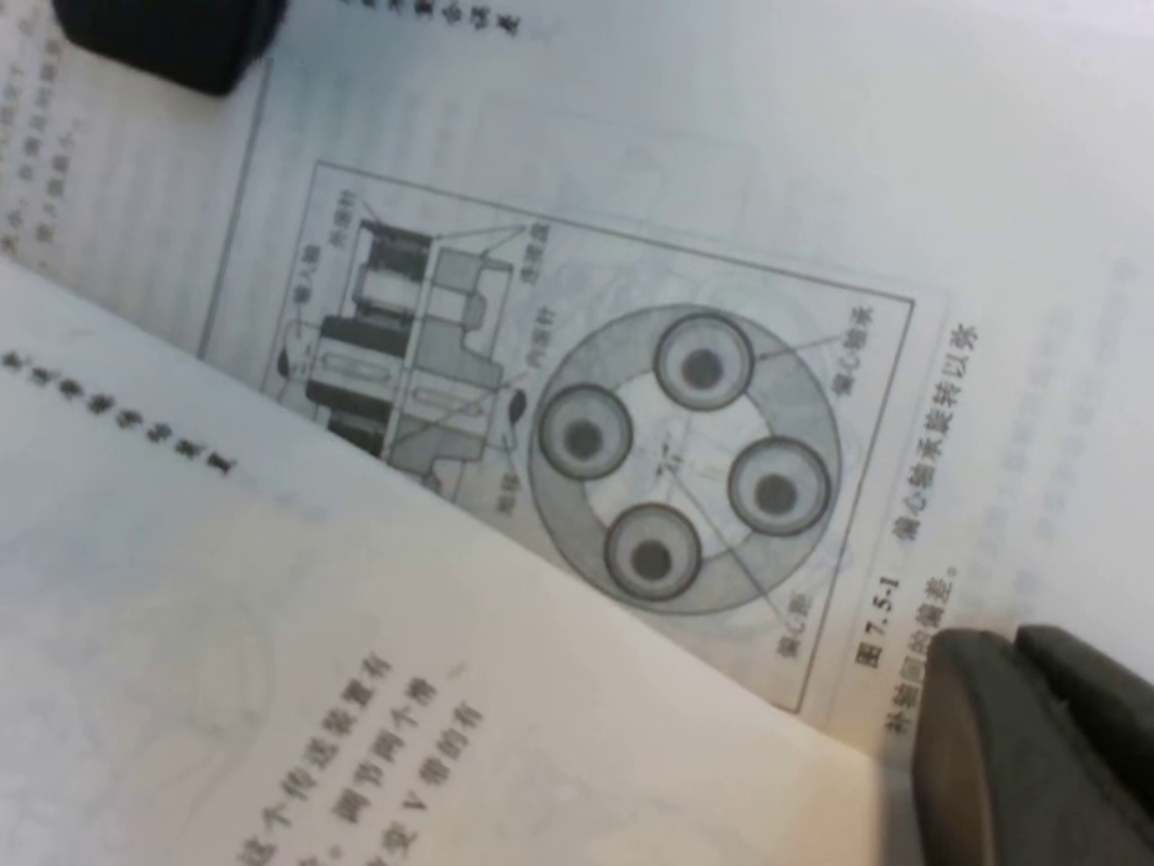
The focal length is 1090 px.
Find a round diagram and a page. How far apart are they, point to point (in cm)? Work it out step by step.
Round diagram: at (687, 450), depth ≈ 11.9 cm
Page: at (743, 302), depth ≈ 11.6 cm
Gap in the image plane ≈ 1.7 cm
Depth gap = 11.9 - 11.6 = 0.3 cm
Distance = sqrt(gap in the image plane^2 + depth gap^2) = sqrt(1.7^2 + 0.3^2) = 1.7 cm
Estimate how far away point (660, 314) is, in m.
0.119
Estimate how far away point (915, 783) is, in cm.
11.6
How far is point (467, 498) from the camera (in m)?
0.126
